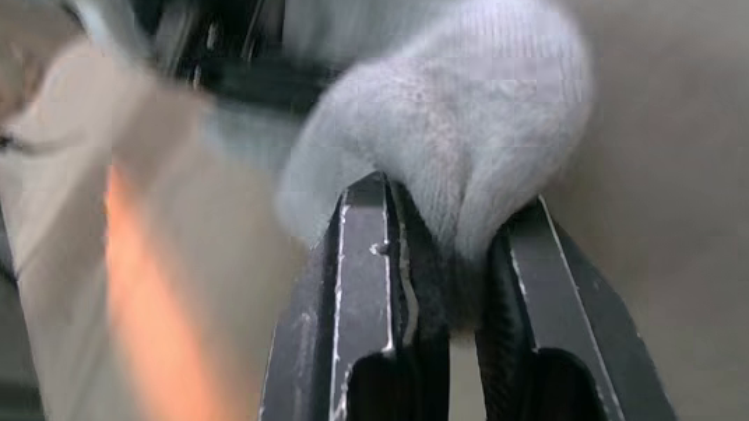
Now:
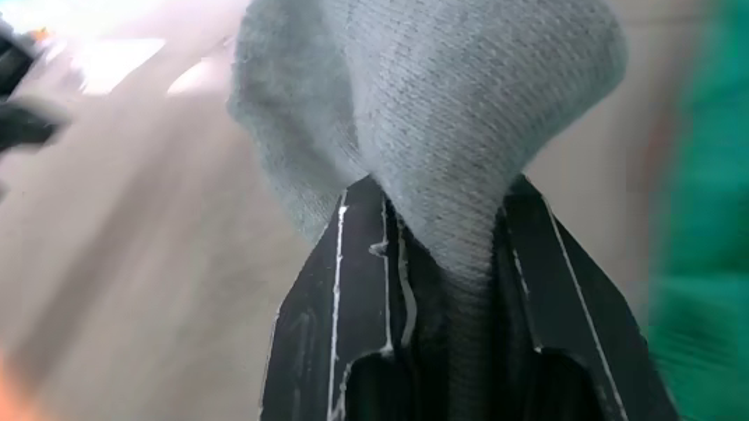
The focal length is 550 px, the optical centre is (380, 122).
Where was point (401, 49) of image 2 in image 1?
moved
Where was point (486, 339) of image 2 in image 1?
on the gripper
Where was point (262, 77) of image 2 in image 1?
moved
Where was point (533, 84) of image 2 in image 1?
moved
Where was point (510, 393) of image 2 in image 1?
on the gripper
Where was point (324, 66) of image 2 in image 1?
moved
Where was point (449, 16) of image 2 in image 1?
moved
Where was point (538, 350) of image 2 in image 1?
on the gripper
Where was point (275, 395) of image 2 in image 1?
on the gripper
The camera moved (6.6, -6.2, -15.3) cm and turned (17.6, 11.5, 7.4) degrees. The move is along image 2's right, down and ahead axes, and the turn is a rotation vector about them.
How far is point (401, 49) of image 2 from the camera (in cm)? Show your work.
Same point in image 1: it moved, so can't triangulate
Depth by eye ≈ 6.9 cm
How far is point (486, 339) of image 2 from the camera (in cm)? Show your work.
Same point in image 1: it moves with the camera, so can't triangulate
Depth by eye ≈ 6.6 cm
